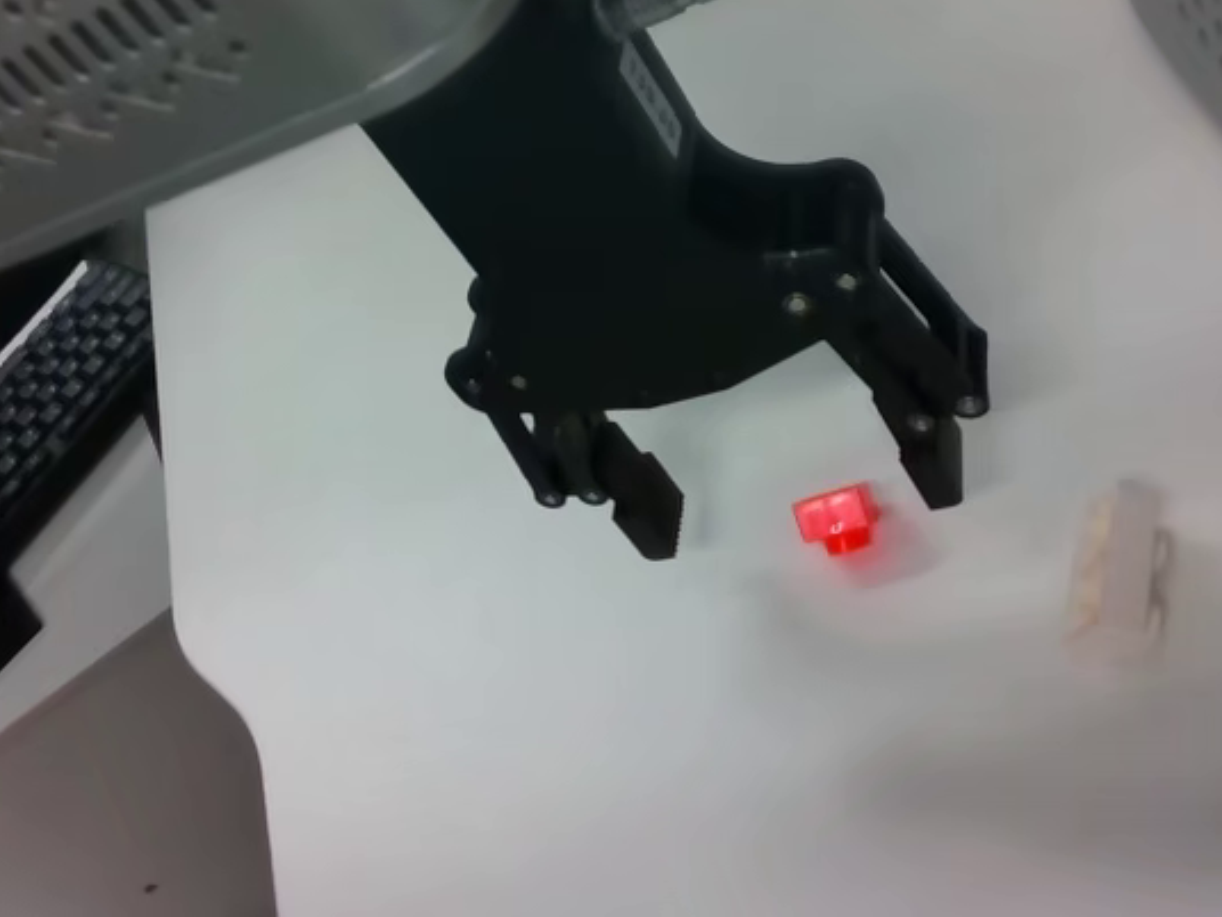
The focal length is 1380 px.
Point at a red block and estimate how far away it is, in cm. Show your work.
Location: (837, 523)
Edge pixels: (798, 534), (880, 511)
Size in the image = √((880 − 798)² + (534 − 511)²) = 85 px
Actual size ≈ 1.9 cm
Depth = focal length × actual size / size in the image = 1380 × 1.9 / 85 = 30.8 cm
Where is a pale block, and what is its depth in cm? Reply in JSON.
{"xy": [1122, 557], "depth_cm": 27.6}
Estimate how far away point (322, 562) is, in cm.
39.5
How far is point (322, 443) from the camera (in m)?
0.424
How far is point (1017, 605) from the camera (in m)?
0.291
